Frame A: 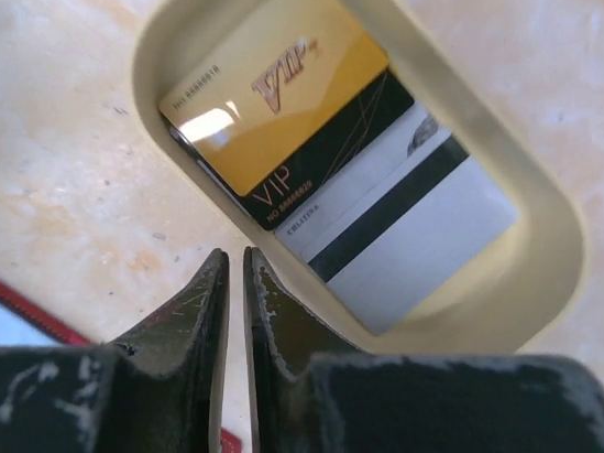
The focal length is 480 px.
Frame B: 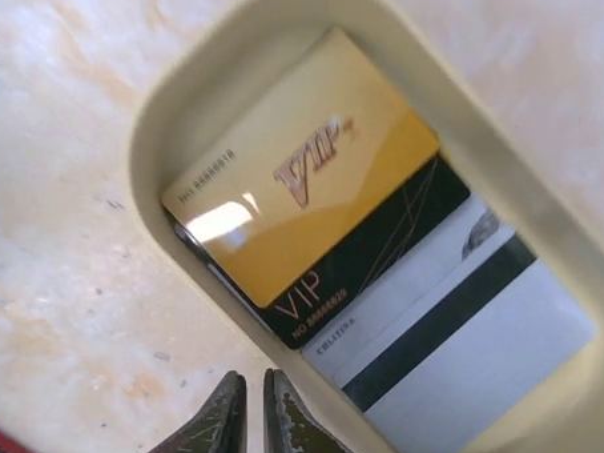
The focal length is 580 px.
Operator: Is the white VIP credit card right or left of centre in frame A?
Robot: Right.
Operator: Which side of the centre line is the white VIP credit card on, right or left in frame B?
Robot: Right.
